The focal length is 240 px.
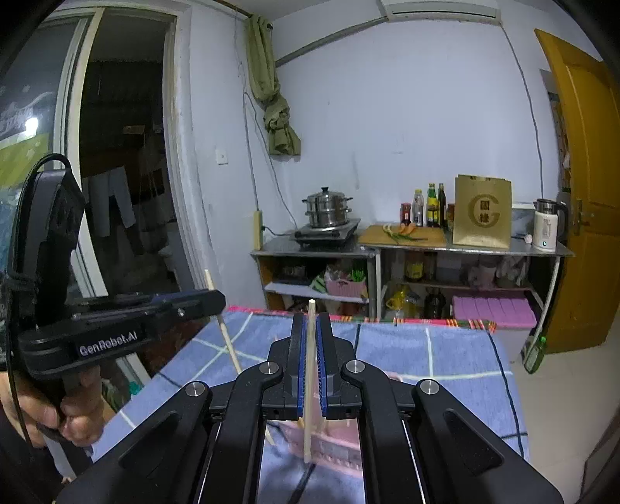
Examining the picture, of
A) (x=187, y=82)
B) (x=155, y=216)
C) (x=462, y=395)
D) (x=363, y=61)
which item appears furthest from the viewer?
(x=155, y=216)

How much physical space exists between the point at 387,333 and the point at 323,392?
0.493 meters

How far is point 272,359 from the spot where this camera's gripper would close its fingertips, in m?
0.043

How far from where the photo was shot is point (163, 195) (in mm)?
2572

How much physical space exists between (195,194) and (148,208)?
7.280 ft

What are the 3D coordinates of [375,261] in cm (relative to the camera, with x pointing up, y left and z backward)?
(-0.7, -32.8, -114.4)

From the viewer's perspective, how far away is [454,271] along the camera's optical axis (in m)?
1.251

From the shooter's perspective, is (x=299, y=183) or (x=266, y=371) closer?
(x=266, y=371)

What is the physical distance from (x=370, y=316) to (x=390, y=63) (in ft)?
5.269

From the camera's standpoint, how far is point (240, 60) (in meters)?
1.111

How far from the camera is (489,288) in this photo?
43.89 inches

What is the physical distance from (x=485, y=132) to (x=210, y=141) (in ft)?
5.263

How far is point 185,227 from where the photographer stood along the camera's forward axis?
117.9 centimetres

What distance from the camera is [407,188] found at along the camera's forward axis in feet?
4.445

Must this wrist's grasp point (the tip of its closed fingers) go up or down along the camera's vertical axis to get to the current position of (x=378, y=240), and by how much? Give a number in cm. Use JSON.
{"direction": "up", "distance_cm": 13.1}

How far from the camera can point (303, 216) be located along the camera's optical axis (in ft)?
5.745

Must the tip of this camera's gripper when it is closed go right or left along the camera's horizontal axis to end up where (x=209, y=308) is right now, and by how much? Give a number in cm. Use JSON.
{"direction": "left", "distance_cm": 7.3}

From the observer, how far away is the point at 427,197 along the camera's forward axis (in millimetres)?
1309

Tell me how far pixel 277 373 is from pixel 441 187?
4.831 feet

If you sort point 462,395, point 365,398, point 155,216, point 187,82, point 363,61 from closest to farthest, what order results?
point 365,398 < point 462,395 < point 187,82 < point 363,61 < point 155,216

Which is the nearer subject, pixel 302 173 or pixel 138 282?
pixel 302 173

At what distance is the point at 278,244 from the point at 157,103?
7.236ft

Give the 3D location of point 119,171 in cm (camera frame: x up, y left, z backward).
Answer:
(98.8, 209.1, -188.1)

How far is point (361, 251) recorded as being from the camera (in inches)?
45.52

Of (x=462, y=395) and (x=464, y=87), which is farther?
(x=464, y=87)

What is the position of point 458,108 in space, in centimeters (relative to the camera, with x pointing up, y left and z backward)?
(92.0, -91.3, -101.0)

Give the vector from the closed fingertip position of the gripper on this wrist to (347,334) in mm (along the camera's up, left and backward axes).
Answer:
(-138, -92, -411)
